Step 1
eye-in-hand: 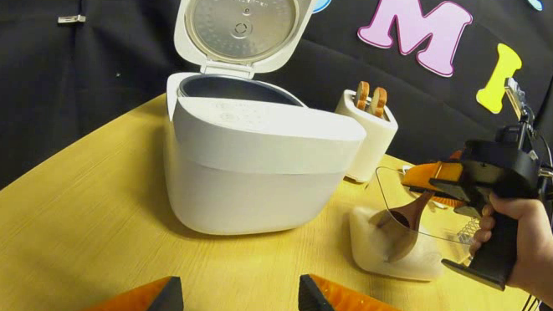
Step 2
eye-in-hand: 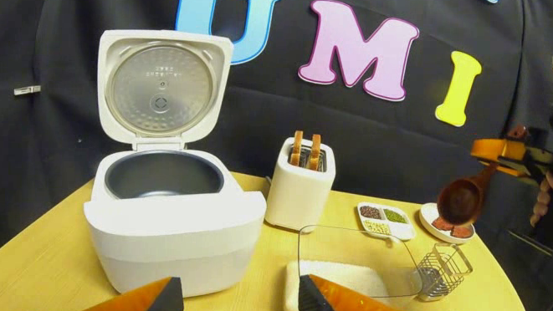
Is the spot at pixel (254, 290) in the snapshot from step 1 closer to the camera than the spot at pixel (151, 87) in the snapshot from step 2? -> Yes.
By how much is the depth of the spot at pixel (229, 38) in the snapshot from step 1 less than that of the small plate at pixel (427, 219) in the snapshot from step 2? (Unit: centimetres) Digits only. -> 24.5
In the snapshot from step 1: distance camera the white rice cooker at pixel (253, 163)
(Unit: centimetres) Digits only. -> 24.9
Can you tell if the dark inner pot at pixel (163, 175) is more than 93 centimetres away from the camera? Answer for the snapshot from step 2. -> No.
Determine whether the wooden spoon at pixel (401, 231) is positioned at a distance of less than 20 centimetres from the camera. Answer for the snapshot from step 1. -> No.
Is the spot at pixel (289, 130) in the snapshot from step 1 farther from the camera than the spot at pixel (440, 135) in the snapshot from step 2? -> No.
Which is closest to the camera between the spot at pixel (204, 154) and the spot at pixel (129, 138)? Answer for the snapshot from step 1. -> spot at pixel (204, 154)
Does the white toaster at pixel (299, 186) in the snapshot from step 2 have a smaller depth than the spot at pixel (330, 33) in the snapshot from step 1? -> Yes.
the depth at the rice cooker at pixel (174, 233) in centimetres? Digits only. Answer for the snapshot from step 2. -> 25.2
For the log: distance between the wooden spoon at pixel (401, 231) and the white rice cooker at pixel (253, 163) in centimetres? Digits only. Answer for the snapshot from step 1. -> 25.9
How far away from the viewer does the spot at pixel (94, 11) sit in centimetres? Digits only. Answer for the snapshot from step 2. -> 58.7
